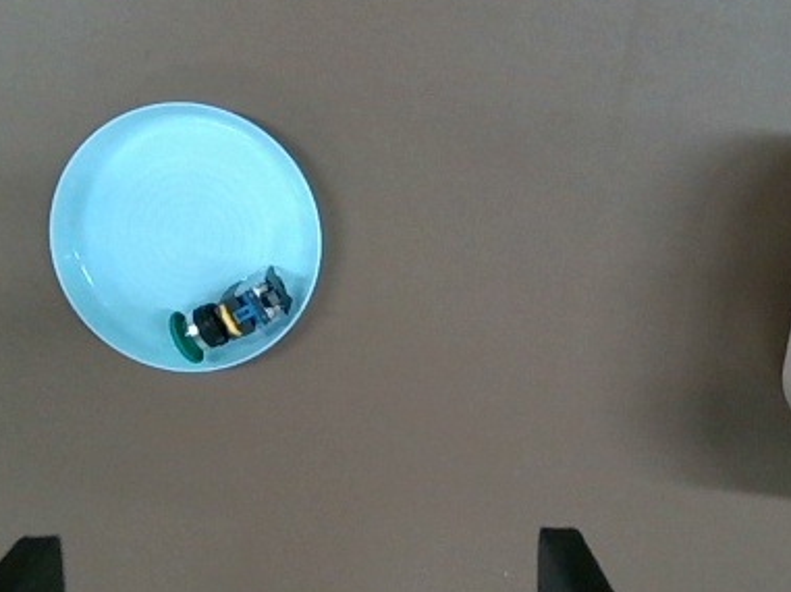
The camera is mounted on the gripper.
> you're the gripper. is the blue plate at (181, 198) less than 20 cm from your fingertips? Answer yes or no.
no
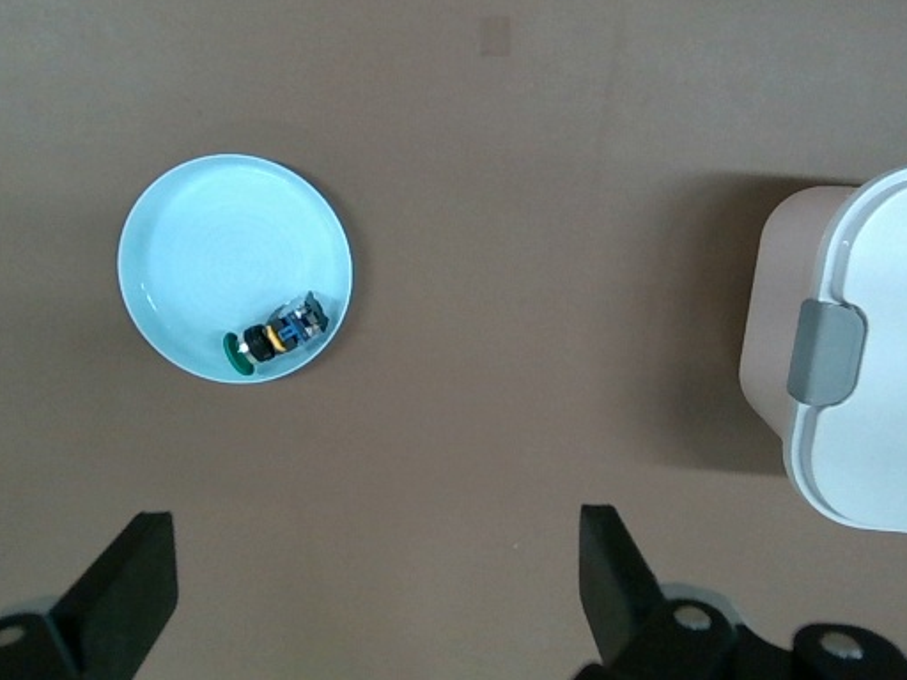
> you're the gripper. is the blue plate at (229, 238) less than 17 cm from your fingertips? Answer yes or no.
no
